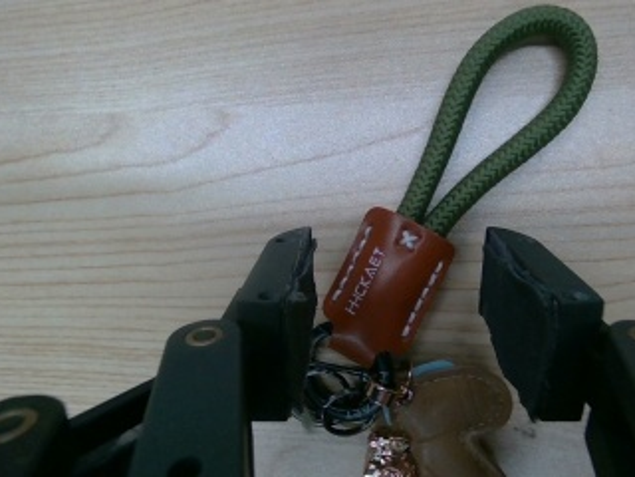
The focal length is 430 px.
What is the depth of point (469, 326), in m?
0.12
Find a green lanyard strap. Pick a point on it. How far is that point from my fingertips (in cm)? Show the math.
Where the fingertips would meet: pixel (398, 263), depth ≈ 11.2 cm
Green lanyard strap: pixel (550, 22), depth ≈ 10.7 cm
Ahead = object depth - fingertip depth = 10.7 - 11.2 = -0.5 cm
Right of the fingertips ≈ 3.8 cm
Down from the fingertips ≈ -6.0 cm
Straight-line distance = sqrt(ahead^2 + right^2 + down^2) = sqrt((-0.5)^2 + 3.8^2 + (-6.0)^2) = 7.1 cm
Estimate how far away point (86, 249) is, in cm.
12.9
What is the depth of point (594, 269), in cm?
11.6
